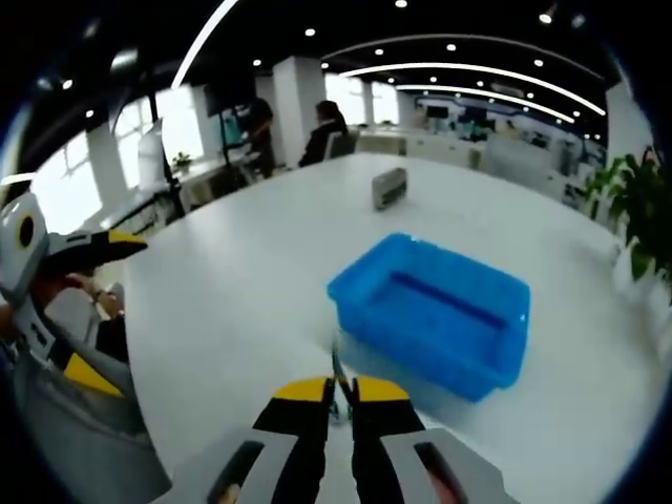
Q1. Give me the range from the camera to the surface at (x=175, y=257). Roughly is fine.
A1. 377 mm

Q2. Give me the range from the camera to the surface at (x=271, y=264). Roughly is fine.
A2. 324 mm

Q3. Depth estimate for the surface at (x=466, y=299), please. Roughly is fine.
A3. 219 mm

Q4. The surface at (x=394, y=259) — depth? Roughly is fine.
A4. 259 mm

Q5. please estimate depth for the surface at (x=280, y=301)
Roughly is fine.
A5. 259 mm

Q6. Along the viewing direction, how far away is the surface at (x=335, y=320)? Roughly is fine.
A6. 231 mm

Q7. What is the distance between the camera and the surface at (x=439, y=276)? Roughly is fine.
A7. 234 mm

